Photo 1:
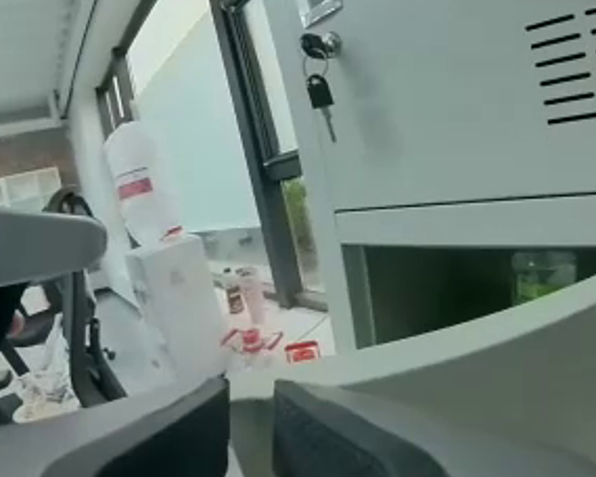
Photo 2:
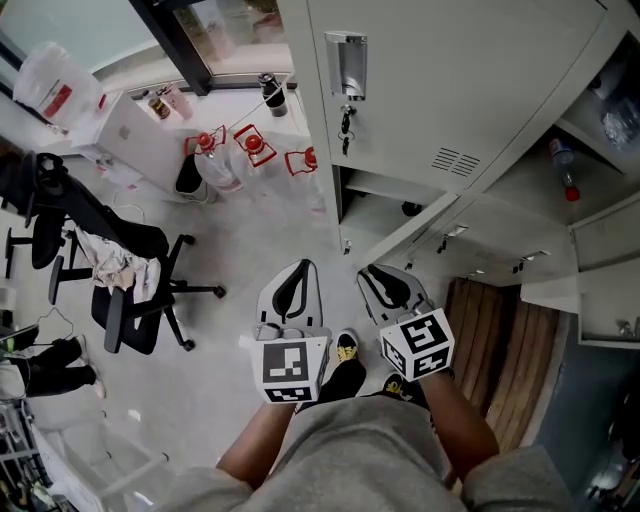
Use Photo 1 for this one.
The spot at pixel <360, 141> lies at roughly 0.250 meters from the camera.
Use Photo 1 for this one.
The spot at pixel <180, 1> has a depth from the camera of 1.622 meters.
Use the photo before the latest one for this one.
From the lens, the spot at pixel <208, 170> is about 1.888 meters away.
